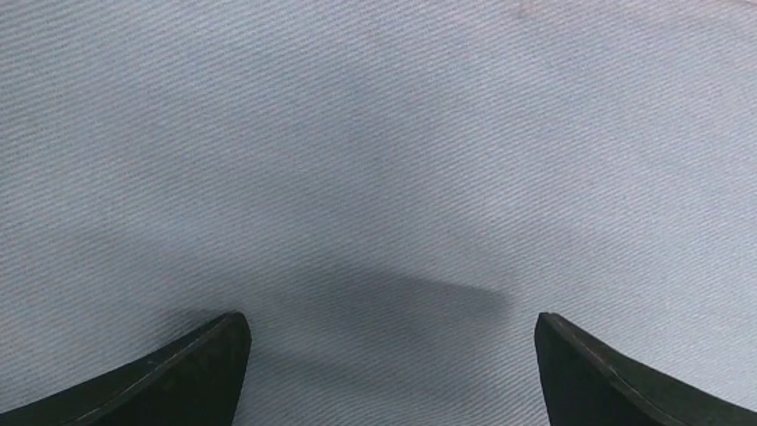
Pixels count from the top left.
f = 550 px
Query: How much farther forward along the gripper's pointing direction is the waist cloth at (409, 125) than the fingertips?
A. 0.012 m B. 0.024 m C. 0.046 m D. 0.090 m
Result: C. 0.046 m
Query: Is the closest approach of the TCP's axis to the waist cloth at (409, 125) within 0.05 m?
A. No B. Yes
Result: B. Yes
